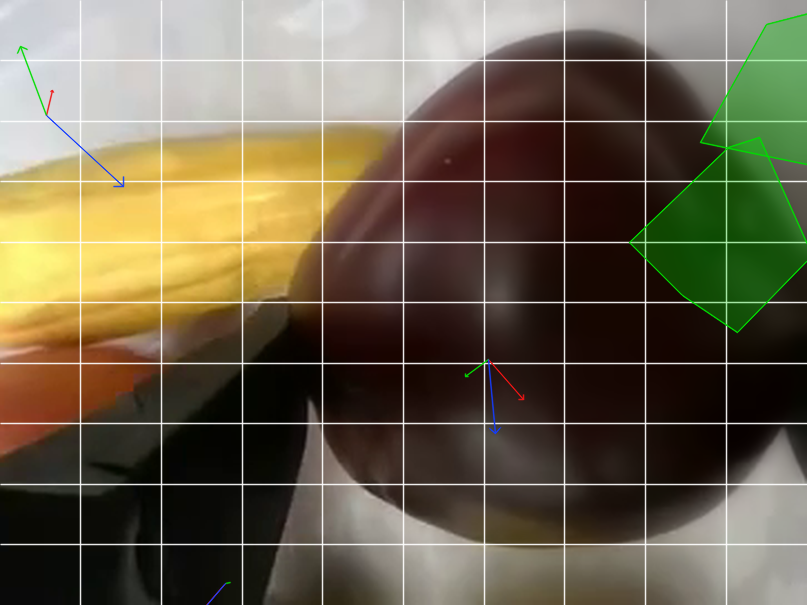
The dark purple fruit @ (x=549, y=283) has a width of 64mm.
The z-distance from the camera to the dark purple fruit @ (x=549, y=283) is 74mm.
